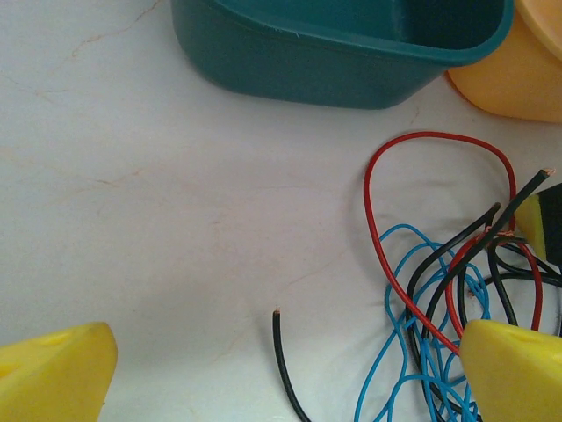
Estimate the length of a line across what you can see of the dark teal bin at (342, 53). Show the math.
True size ≈ 13.3 cm
Edge pixels: (188, 54), (486, 54)
Apparent size = 486 - 188 = 298 px
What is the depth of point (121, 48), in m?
0.169
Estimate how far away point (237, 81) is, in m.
0.163
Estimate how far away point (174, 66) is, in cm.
17.4
